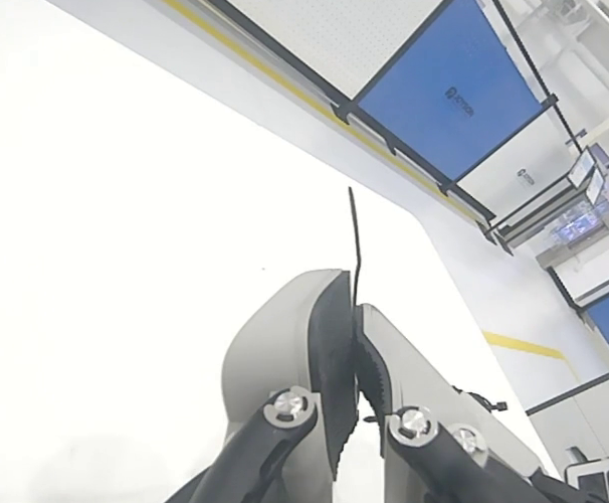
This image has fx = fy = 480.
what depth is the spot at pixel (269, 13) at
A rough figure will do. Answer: 226 cm.
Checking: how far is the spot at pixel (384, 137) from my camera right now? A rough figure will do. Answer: 288 cm.
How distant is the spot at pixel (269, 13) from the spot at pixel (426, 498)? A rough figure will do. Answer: 246 cm.
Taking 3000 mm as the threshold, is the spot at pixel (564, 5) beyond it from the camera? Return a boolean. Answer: True
